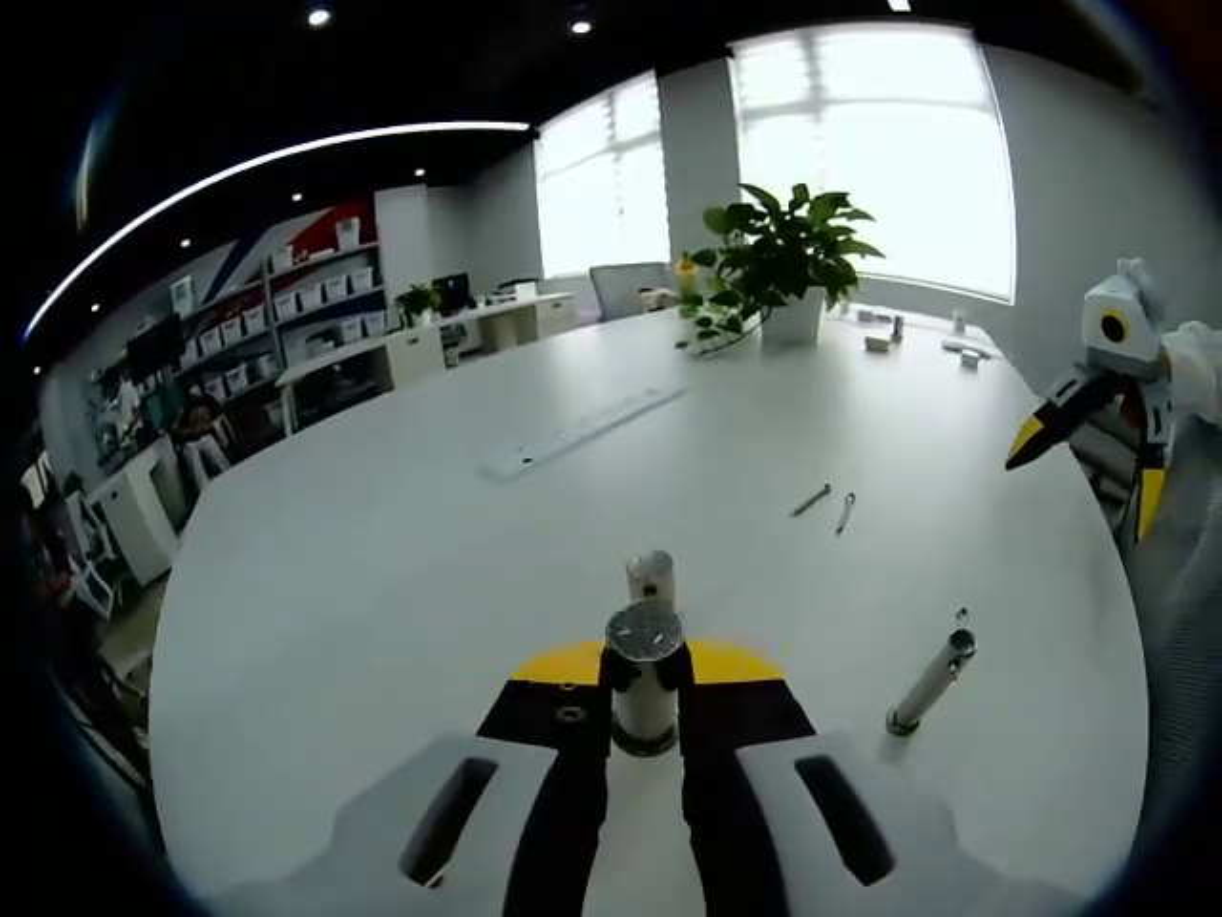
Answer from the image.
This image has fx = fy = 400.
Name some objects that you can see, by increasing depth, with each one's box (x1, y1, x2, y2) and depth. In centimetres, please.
1. green potted plant: [676, 183, 882, 355], 70.1 cm
2. green potted plant: [393, 285, 441, 327], 261.0 cm
3. black computer monitor: [433, 273, 474, 315], 310.3 cm
4. white storage bin: [336, 218, 361, 250], 323.7 cm
5. white storage bin: [325, 275, 348, 302], 335.9 cm
6. white storage bin: [340, 317, 363, 344], 363.0 cm

